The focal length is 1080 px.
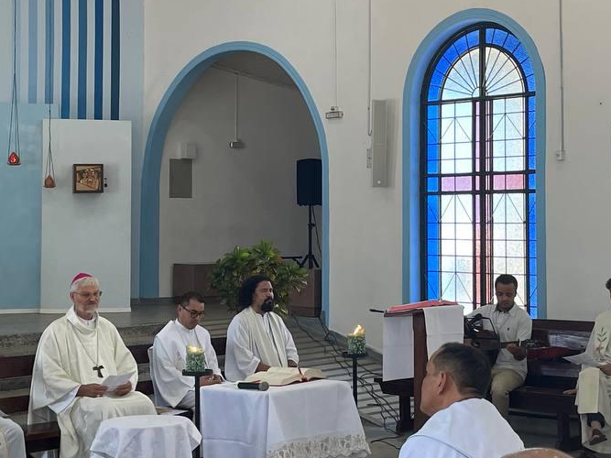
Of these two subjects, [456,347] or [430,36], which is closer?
[456,347]

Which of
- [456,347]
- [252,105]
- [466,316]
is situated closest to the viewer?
[456,347]

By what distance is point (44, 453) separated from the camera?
7146 mm

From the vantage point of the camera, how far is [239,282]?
31.7 ft

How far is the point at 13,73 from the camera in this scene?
40.6 feet

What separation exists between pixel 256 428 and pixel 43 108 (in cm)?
736

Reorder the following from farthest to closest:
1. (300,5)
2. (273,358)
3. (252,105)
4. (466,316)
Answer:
(252,105) > (300,5) > (466,316) > (273,358)

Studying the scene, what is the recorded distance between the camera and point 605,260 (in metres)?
9.02

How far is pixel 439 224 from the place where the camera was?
34.5 ft

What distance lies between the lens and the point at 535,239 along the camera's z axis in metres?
9.70

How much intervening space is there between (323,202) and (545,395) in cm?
388

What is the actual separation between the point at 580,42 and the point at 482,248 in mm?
2177

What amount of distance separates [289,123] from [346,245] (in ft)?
15.1

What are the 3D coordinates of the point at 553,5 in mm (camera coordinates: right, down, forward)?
(2176, -1954, 9317)

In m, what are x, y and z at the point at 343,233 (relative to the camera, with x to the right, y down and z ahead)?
(0.39, 0.04, 11.02)

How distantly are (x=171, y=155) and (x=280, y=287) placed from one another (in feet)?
13.9

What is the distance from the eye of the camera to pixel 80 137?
1200 centimetres

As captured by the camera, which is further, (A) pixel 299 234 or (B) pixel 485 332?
(A) pixel 299 234

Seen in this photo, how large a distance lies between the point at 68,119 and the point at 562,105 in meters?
5.74

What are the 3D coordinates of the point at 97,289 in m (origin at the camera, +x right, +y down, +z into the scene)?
(-1.38, 0.40, 7.17)

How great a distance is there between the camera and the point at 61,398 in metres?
6.86

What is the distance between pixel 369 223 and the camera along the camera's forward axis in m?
10.8

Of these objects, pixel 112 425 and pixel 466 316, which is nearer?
pixel 112 425
